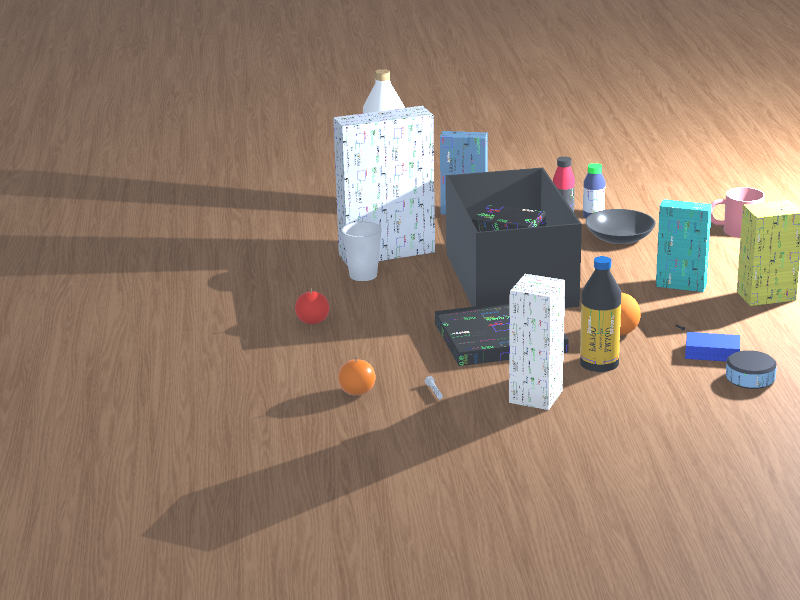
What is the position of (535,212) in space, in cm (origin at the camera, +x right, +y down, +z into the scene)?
(25.8, -16.7, 322.5)

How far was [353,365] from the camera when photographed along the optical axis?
288.4 cm

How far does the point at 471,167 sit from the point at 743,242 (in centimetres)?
65.2

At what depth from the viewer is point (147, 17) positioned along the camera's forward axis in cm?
507.8

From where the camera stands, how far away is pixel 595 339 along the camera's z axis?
2942mm

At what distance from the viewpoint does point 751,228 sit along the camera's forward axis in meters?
3.15

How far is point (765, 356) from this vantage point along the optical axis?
2.93m

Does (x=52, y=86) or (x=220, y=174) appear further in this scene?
(x=52, y=86)

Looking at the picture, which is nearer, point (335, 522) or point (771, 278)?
point (335, 522)

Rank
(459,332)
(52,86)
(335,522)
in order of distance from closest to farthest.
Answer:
(335,522), (459,332), (52,86)

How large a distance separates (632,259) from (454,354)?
0.56 meters

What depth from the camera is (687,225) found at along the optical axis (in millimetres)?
3206

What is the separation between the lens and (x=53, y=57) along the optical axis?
473.0 centimetres

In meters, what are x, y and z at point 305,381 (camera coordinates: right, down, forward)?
(-0.165, 0.143, 2.959)

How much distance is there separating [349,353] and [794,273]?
0.86 m

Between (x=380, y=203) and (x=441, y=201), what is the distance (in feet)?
0.93

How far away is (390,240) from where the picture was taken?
3407mm
